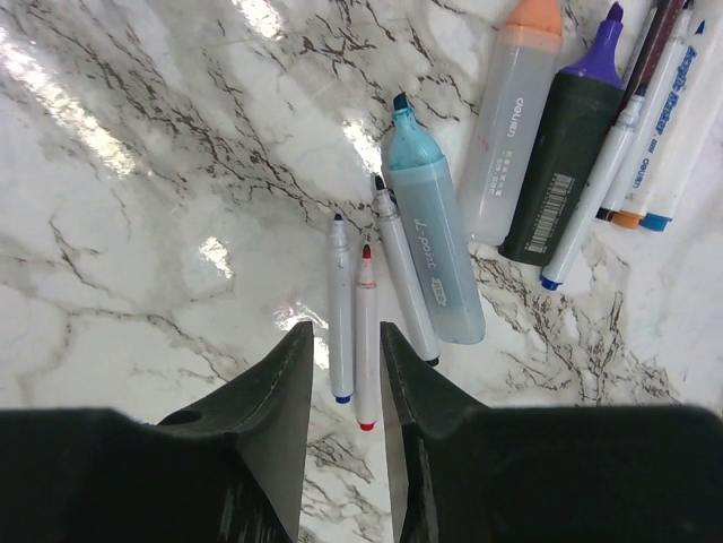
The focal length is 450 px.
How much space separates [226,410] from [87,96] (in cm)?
13.2

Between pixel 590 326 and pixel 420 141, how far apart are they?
13.1 cm

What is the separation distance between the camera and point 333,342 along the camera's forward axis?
0.646 ft

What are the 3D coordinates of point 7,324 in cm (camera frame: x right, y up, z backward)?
(-14.0, -2.0, -17.2)

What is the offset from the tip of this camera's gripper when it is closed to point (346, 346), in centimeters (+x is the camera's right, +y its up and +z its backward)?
(-0.2, -1.3, -5.0)

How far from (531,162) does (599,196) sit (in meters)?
0.032

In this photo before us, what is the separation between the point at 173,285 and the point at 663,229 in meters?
0.209

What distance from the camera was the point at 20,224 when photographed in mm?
161

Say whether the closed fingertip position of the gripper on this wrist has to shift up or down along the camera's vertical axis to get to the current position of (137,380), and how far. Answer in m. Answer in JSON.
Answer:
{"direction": "down", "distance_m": 0.026}

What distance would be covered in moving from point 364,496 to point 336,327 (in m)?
0.100

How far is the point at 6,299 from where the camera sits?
16.9 centimetres

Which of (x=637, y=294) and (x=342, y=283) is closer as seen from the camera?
(x=342, y=283)

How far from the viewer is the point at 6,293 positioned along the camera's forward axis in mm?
168

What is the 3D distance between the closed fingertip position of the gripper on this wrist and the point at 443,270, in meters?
0.049

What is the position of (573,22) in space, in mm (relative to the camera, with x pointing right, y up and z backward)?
(80, 96, -167)

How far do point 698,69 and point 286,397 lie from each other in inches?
7.73

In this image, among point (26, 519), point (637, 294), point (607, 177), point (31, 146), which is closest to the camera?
point (26, 519)

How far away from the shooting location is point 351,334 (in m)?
0.197

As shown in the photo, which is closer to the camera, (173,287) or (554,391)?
(173,287)

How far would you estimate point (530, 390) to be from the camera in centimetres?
22.5

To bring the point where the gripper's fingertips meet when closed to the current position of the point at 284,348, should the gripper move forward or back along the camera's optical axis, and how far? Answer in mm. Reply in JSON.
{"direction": "back", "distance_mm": 31}

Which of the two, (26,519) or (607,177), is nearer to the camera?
(26,519)

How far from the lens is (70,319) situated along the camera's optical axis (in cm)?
17.5

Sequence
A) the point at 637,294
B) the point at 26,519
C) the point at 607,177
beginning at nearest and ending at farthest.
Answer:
the point at 26,519 < the point at 607,177 < the point at 637,294

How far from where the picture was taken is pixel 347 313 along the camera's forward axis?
0.194 m

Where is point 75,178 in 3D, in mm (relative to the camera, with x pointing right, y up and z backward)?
(-104, 34, -158)

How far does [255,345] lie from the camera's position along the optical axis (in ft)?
0.629
